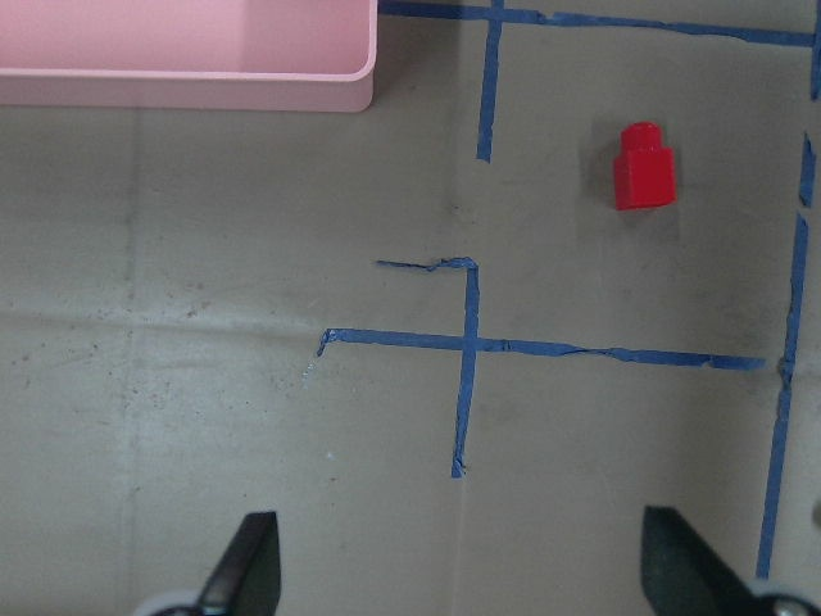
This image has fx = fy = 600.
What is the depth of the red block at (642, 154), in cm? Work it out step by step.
True span ≈ 5.9 cm
Opposite edges: (640, 122), (647, 207)
Span in pixels = sqrt((647 - 640)^2 + (207 - 122)^2) = 85 px
Distance from the camera = focal length * true span / span in pixels = 600 * 5.9 / 85 = 41.6 cm
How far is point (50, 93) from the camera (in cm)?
38.7
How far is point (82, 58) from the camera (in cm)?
42.8
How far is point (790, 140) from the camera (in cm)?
43.4
